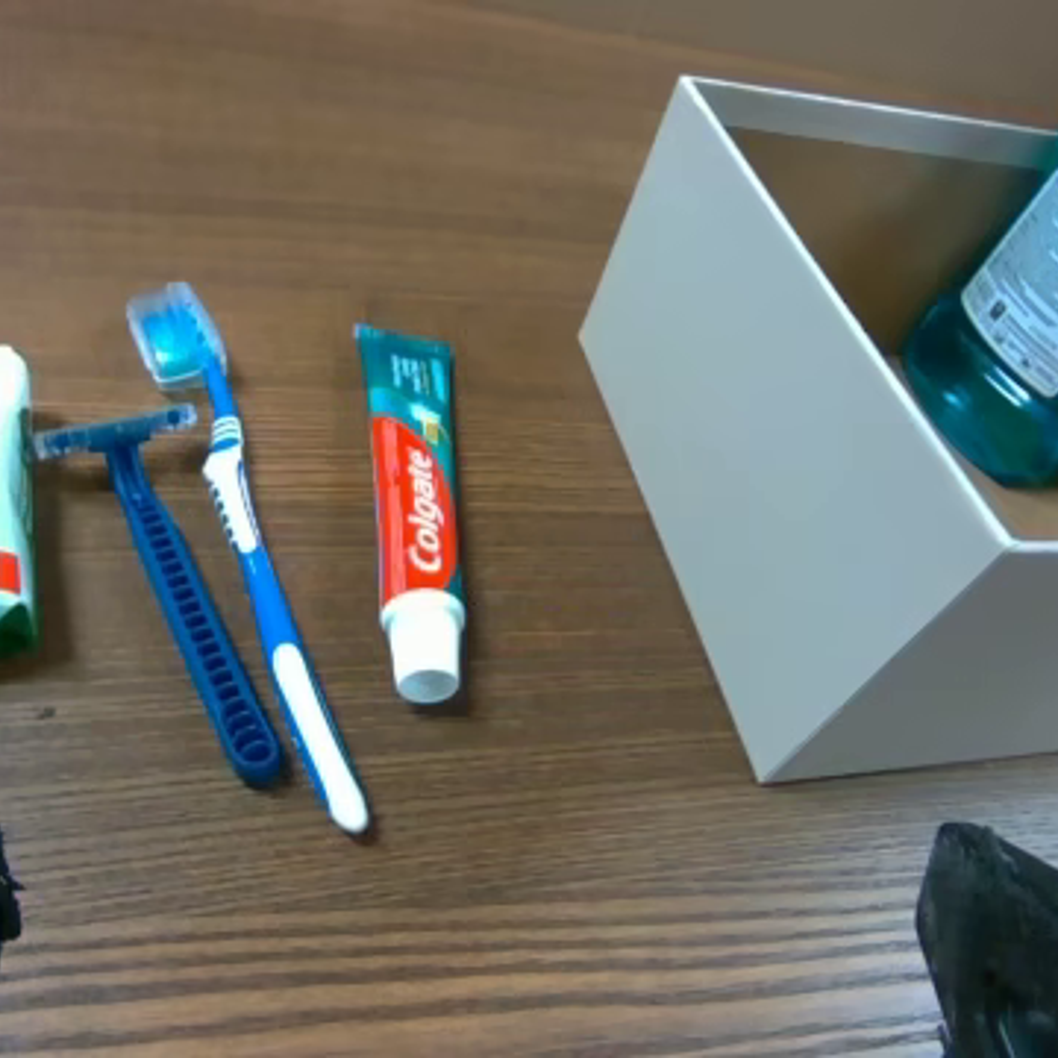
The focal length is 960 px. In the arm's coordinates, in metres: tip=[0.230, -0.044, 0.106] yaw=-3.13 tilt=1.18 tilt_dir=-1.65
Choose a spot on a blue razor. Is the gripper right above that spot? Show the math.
Blue razor: pixel (248, 739)
Spot straight below the gripper: below the picture
Offset right in the picture ≈ -0.027 m
Offset up in the picture ≈ 0.072 m
Picture right, in the arm's axes = (cos(yaw), sin(yaw)) = (cos(-3.13), sin(-3.13)) = (-1.000, -0.012)
Picture up, in the arm's axes = (-sin(yaw), cos(yaw)) = (0.012, -1.000)
Move = offset right * picture right + offset up * picture up = -0.027 * (-1.000, -0.012) + 0.072 * (0.012, -1.000) = (0.028, -0.072) m
New position = tip + move = (0.230, -0.044) + (0.028, -0.072) = (0.258, -0.116) m
Distance to move = sqrt(0.028^2 + (-0.072)^2) = 0.077 m
Lined up (within 0.02 m)? 0.077 >= 0.02, so no
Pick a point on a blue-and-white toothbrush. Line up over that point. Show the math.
Blue-and-white toothbrush: pixel (168, 324)
Spot straight below the gripper: below the picture
Offset right in the picture ≈ -0.075 m
Offset up in the picture ≈ 0.212 m
Picture right, in the arm's axes = (cos(yaw), sin(yaw)) = (cos(-3.13), sin(-3.13)) = (-1.000, -0.012)
Picture up, in the arm's axes = (-sin(yaw), cos(yaw)) = (0.012, -1.000)
Move = offset right * picture right + offset up * picture up = -0.075 * (-1.000, -0.012) + 0.212 * (0.012, -1.000) = (0.078, -0.211) m
New position = tip + move = (0.230, -0.044) + (0.078, -0.211) = (0.308, -0.255) m
Distance to move = sqrt(0.078^2 + (-0.211)^2) = 0.225 m
Lined up before moving (within 0.02 m)? 0.225 >= 0.02, so no
